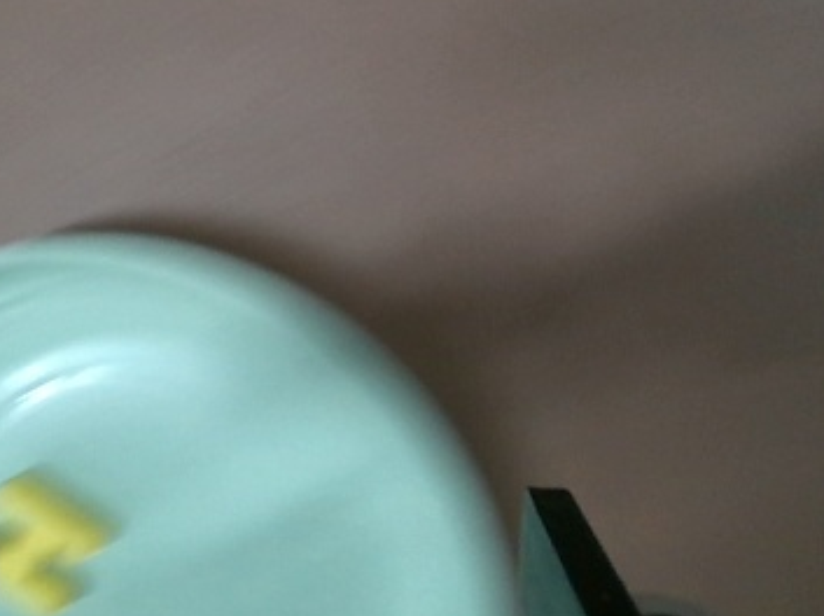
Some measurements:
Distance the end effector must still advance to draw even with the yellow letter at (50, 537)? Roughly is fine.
About 8 cm along the axis.
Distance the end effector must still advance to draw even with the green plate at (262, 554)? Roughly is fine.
About 7 cm along the axis.
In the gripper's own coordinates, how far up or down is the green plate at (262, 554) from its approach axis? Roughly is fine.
The gripper's vertical error to the green plate at (262, 554), expressed in its own frame, is 4 cm down.
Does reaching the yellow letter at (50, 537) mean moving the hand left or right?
Left, that's it.
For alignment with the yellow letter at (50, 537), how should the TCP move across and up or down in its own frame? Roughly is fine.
Go 6 cm to the left and 4 cm down.
